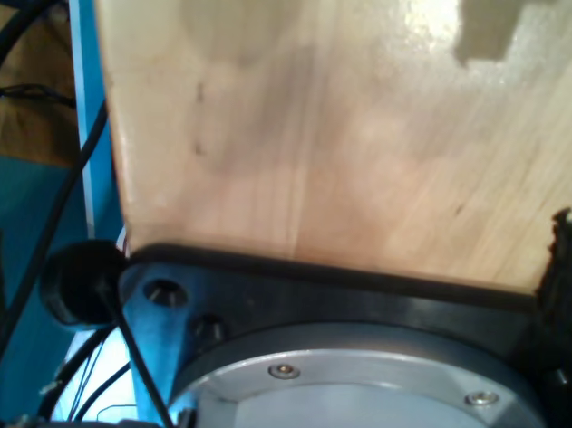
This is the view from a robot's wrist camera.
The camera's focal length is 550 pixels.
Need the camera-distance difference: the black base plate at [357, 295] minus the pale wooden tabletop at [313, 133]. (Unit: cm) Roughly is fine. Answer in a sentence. The black base plate at [357, 295] sits deeper in the scene than the pale wooden tabletop at [313, 133], by 3 cm.
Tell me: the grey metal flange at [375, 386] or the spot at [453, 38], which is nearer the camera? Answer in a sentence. Of the spot at [453, 38] and the grey metal flange at [375, 386], the one nearer the lens is the spot at [453, 38].
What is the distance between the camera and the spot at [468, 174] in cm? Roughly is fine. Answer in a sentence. The image puts the spot at [468, 174] at a depth of 12 cm.
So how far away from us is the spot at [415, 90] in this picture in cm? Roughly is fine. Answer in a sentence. In camera coordinates, the spot at [415, 90] has a depth of 11 cm.
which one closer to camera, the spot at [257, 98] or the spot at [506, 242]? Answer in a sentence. Looking at the spot at [257, 98] and the spot at [506, 242], what sits nearer the lens is the spot at [257, 98].
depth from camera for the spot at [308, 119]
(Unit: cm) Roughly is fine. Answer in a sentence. The spot at [308, 119] is at a depth of 11 cm.
